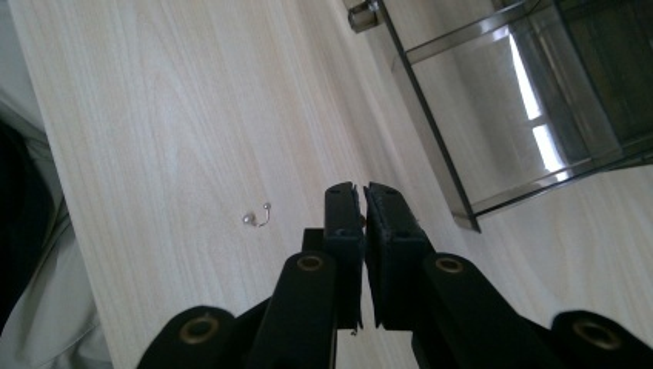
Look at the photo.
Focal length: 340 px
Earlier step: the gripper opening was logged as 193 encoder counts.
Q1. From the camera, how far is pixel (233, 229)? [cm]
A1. 18.0 cm.

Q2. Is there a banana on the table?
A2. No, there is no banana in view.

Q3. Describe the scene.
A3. A black two-fingered gripper points over a pale wood-grain table. A small, curved, shiny metal item lies to the left of the fingertips, and a see-through drawer-like box with a knob is at the upper right. Some light and dark fabric shows past the table's left edge.

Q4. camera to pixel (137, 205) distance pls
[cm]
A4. 18.0 cm.

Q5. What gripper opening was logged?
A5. The logged gripper opening was 193 encoder counts.

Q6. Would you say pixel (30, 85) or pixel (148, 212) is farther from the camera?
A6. Pixel (30, 85).

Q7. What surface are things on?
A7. A light wood-grain tabletop.

